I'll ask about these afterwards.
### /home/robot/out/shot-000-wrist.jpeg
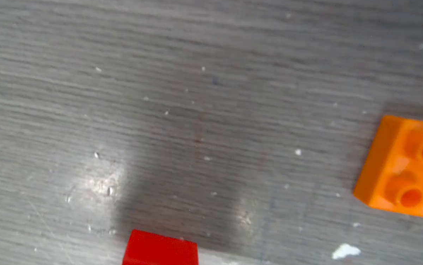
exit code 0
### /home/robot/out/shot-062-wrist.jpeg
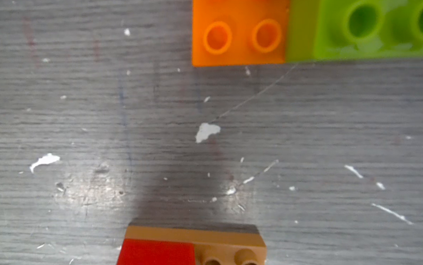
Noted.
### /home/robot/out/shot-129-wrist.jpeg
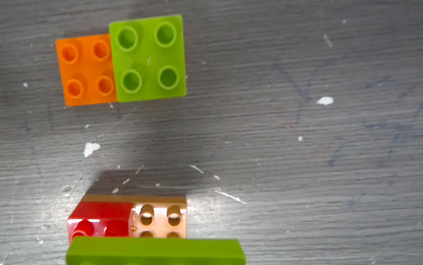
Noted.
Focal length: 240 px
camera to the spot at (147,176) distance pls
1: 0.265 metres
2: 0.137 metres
2
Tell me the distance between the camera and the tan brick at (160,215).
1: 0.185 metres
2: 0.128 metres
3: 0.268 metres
2
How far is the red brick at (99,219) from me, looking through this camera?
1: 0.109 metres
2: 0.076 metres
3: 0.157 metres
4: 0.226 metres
1
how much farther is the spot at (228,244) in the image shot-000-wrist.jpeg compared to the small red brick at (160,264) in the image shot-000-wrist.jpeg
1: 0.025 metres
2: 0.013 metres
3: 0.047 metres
1
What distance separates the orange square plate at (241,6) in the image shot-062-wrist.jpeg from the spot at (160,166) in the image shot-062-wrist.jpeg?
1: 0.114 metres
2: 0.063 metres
2
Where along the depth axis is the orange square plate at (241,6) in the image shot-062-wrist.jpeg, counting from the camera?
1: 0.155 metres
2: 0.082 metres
2
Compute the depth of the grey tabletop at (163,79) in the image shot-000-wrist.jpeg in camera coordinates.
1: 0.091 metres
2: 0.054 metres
1
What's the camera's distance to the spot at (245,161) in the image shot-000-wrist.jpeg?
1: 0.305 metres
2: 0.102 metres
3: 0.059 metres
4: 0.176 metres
2
